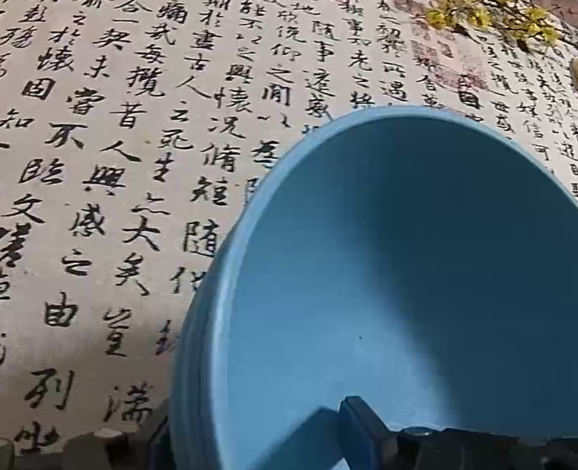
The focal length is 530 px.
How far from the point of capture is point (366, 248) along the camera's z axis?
0.563ft

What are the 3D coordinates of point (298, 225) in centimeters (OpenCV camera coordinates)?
(0.3, -0.3, 14.9)

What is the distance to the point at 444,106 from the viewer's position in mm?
404

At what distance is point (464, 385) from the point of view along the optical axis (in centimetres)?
18.5

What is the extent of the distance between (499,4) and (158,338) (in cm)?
54.1

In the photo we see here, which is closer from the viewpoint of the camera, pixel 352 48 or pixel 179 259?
pixel 179 259

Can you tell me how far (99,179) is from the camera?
0.868 feet

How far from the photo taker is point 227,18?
1.251ft

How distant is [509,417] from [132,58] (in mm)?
300

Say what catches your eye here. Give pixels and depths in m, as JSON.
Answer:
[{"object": "calligraphy tablecloth", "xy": [46, 152], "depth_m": 0.262}]

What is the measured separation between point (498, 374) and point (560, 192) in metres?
0.071

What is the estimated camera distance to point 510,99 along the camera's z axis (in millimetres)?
456

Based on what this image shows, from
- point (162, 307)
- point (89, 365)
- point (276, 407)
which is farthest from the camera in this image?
point (162, 307)

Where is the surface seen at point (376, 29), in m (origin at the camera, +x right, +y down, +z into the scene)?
(0.078, -0.185, 0.442)

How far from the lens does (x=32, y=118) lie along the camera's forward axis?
0.893 feet

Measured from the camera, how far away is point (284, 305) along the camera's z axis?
15.2 centimetres

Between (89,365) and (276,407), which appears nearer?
(276,407)

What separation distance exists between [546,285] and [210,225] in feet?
0.545
